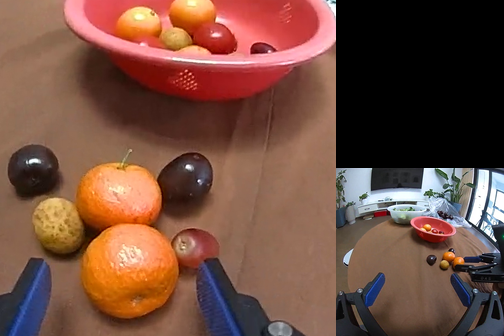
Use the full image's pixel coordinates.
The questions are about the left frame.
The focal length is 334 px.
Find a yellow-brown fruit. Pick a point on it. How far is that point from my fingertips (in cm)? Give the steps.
Where the fingertips would meet: at (124, 273), depth ≈ 12.9 cm
Yellow-brown fruit: at (58, 226), depth ≈ 15.0 cm
Ahead = object depth − fingertip depth = 15.0 − 12.9 = 2.1 cm
Right of the fingertips ≈ -3.0 cm
Down from the fingertips ≈ -1.6 cm
Straight-line distance = √(ahead² + right² + down²) = √(2.1² + (-3.0)² + (-1.6)²) = 4.0 cm
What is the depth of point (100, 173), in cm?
15.1
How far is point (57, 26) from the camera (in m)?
0.303
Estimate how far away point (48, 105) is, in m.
0.230
